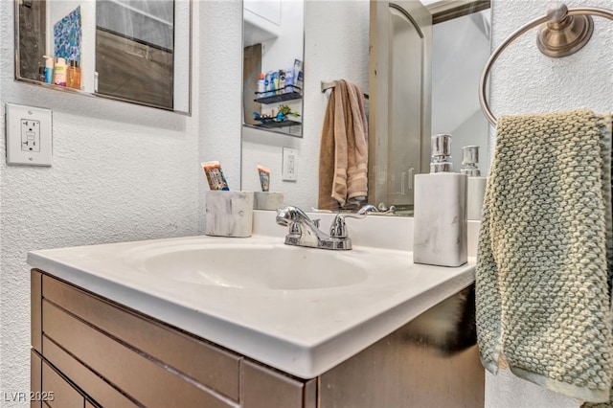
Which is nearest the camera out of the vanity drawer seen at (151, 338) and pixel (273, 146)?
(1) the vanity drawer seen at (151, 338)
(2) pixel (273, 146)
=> (1) the vanity drawer seen at (151, 338)
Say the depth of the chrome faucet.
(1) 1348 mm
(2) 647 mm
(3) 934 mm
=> (3) 934 mm
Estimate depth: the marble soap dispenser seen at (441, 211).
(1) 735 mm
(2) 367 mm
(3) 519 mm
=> (1) 735 mm
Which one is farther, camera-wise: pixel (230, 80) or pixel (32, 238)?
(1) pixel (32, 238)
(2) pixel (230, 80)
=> (2) pixel (230, 80)
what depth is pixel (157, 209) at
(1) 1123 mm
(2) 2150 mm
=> (1) 1123 mm
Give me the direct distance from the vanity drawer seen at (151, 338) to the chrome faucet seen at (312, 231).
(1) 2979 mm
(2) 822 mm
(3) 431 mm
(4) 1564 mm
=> (3) 431 mm
